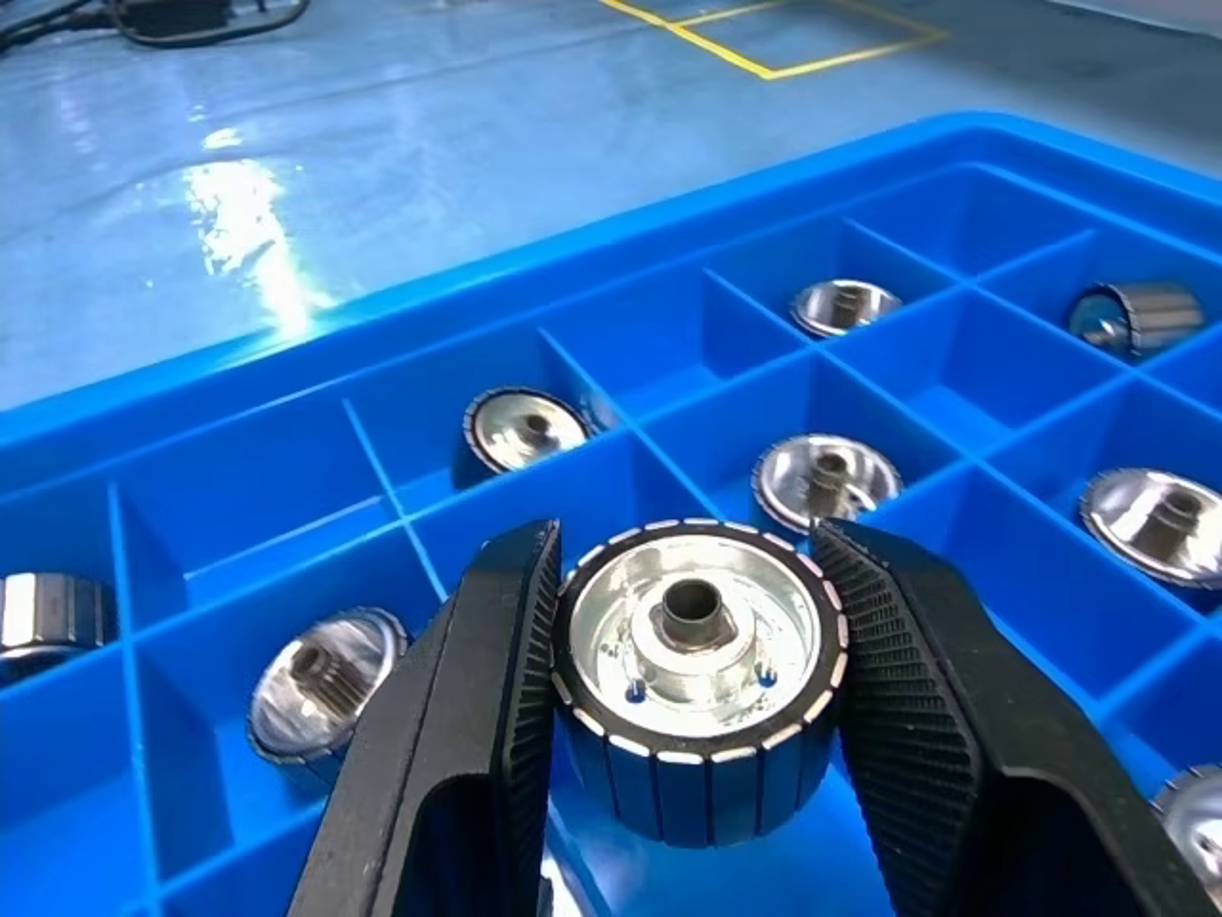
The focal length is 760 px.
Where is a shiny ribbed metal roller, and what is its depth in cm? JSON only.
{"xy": [697, 673], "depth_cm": 7.8}
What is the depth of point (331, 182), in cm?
43.2
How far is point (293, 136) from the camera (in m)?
0.492
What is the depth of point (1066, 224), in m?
0.225
